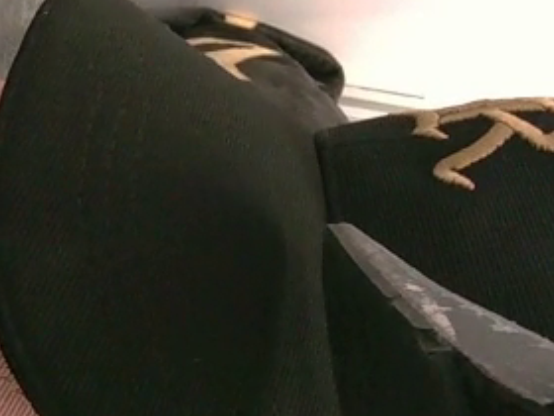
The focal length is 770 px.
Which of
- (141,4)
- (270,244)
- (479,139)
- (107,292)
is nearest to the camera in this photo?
(107,292)

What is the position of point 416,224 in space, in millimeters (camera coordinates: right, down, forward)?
(27, 3, 161)

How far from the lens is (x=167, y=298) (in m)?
0.132

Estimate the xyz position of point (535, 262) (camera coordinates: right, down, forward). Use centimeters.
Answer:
(4.9, 1.0, 15.7)

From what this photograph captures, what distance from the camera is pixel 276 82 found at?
1.566ft

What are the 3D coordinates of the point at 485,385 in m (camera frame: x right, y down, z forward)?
(0.020, 0.017, 0.080)

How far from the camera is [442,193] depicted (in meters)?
0.166

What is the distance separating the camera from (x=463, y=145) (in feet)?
0.571

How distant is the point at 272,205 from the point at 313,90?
371 millimetres

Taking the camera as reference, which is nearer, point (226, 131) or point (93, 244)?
point (93, 244)

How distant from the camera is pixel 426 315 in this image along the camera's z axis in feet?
0.331

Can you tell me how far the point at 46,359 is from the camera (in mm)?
118

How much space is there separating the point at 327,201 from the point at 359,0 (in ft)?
1.342

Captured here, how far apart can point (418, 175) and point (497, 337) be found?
7.7 centimetres

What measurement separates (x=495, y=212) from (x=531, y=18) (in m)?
0.421

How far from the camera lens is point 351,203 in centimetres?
16.5

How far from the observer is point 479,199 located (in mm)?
165

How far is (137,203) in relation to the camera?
0.139 meters

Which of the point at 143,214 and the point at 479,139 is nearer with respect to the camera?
the point at 143,214

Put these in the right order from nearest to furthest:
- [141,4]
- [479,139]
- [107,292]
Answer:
1. [107,292]
2. [479,139]
3. [141,4]

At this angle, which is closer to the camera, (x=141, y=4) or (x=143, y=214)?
(x=143, y=214)

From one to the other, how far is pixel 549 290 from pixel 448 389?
0.074 m

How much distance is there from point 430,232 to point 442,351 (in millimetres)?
72
